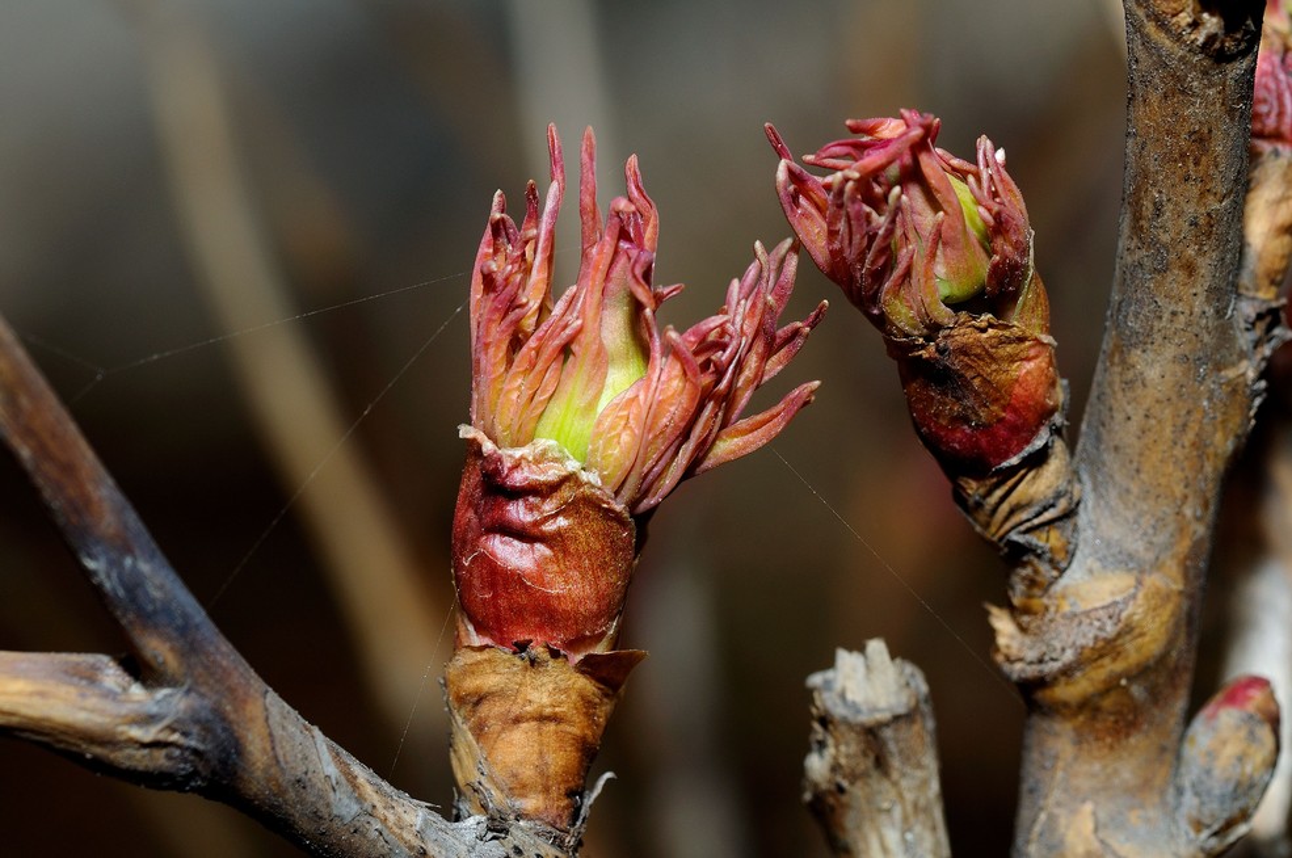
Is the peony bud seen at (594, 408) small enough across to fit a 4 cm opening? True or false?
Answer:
true
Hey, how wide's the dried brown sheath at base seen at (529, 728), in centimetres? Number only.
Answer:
1.4
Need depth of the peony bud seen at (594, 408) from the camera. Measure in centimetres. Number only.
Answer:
14.6
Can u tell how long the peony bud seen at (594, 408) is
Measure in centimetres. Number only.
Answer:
4.0
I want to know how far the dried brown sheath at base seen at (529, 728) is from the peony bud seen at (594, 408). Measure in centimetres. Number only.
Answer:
2.6
